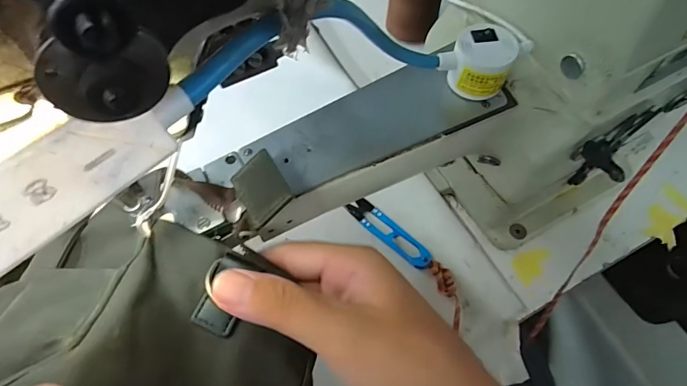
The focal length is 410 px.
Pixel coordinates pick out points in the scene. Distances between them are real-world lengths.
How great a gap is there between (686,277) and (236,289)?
0.44 meters

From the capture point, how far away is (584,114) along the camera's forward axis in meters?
0.25

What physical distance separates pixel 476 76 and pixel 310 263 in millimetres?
148

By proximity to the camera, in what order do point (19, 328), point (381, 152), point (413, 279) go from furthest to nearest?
point (413, 279)
point (381, 152)
point (19, 328)

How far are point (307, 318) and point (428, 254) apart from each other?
187mm

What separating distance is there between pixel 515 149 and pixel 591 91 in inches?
2.50

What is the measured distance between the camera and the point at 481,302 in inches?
13.45

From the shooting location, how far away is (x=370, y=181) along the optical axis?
0.846 feet

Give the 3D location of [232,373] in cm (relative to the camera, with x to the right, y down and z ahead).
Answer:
(-5.2, 8.5, 19.5)

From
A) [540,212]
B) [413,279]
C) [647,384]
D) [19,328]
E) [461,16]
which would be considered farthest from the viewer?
[647,384]

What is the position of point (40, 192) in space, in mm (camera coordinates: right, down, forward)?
(-79, 0, 107)

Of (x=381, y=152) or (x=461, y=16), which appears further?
(x=461, y=16)

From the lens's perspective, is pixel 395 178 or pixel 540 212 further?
pixel 540 212

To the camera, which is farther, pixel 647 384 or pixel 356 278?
pixel 647 384

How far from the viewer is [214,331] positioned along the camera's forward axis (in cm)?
20.2

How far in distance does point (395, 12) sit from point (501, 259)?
298 mm

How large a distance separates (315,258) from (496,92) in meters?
0.16

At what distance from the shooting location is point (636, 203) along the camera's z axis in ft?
1.25

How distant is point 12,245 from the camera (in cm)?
10.7

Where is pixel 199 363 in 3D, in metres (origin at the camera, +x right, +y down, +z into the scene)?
(-0.066, 0.078, 0.190)

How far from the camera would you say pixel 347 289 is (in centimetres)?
21.4

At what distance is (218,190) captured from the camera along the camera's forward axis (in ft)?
0.75

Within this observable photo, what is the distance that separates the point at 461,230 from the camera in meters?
0.36
